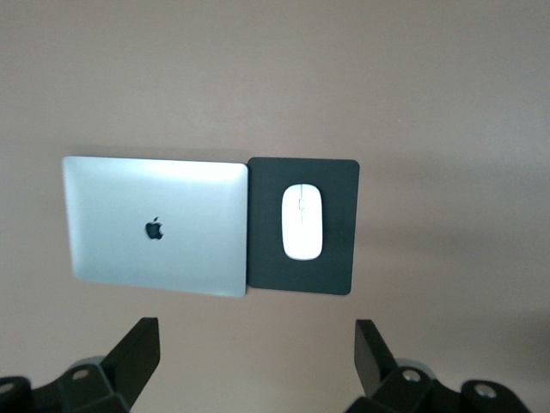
the point at [513, 155] z distance from camera - 18 inches
camera depth of the point at [367, 355] - 5 inches
viewer distance to the point at [154, 51] - 19 inches
which farther the point at [439, 123] vs the point at [167, 322] - the point at [167, 322]
real distance the point at [231, 223] to the point at [167, 322] - 8 inches
real distance the point at [9, 122] to the point at [367, 355] - 26 inches
depth to the point at [9, 122] - 21 inches
camera depth of the point at [231, 223] - 20 inches
